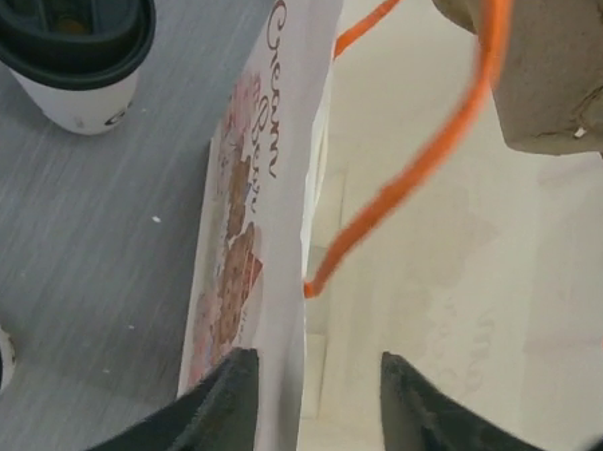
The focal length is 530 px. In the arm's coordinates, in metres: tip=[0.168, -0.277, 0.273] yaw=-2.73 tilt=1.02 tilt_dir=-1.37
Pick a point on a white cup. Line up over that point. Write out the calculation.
White cup: at (79, 111)
Where the gripper would land: (209, 355)
Offset right in the image: about -0.088 m
Offset up in the image: about 0.148 m
Image right, in the arm's axes = (cos(yaw), sin(yaw)) = (cos(-2.73), sin(-2.73)) = (-0.916, -0.400)
Image up, in the arm's axes = (-sin(yaw), cos(yaw)) = (0.400, -0.916)
Move = offset right * image right + offset up * image up = -0.088 * (-0.916, -0.400) + 0.148 * (0.400, -0.916) = (0.140, -0.100) m
New position = tip + move = (0.168, -0.277) + (0.140, -0.100) = (0.308, -0.377) m
Distance to move = sqrt(0.140^2 + (-0.100)^2) = 0.172 m
Lined up before moving (within 0.02 m)? 0.172 >= 0.02, so no
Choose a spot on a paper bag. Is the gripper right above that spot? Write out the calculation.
Paper bag: at (245, 303)
Where the gripper would land: (209, 355)
Offset right in the image: about -0.011 m, ignoring height (the point only appears right of the landing spot because of the viewpoint)
Offset up in the image: about 0.020 m
Image right, in the arm's axes = (cos(yaw), sin(yaw)) = (cos(-2.73), sin(-2.73)) = (-0.916, -0.400)
Image up, in the arm's axes = (-sin(yaw), cos(yaw)) = (0.400, -0.916)
Move = offset right * image right + offset up * image up = -0.011 * (-0.916, -0.400) + 0.020 * (0.400, -0.916) = (0.018, -0.014) m
New position = tip + move = (0.168, -0.277) + (0.018, -0.014) = (0.186, -0.291) m
Distance to move = sqrt(0.018^2 + (-0.014)^2) = 0.023 m
Lined up (within 0.02 m)? 0.023 >= 0.02, so no
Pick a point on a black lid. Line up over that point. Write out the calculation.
Black lid: at (74, 31)
Where the gripper would land: (209, 355)
Offset right in the image: about -0.085 m
Offset up in the image: about 0.160 m
Image right, in the arm's axes = (cos(yaw), sin(yaw)) = (cos(-2.73), sin(-2.73)) = (-0.916, -0.400)
Image up, in the arm's axes = (-sin(yaw), cos(yaw)) = (0.400, -0.916)
Move = offset right * image right + offset up * image up = -0.085 * (-0.916, -0.400) + 0.160 * (0.400, -0.916) = (0.142, -0.113) m
New position = tip + move = (0.168, -0.277) + (0.142, -0.113) = (0.310, -0.390) m
Distance to move = sqrt(0.142^2 + (-0.113)^2) = 0.181 m
Lined up before moving (within 0.02 m)? 0.181 >= 0.02, so no
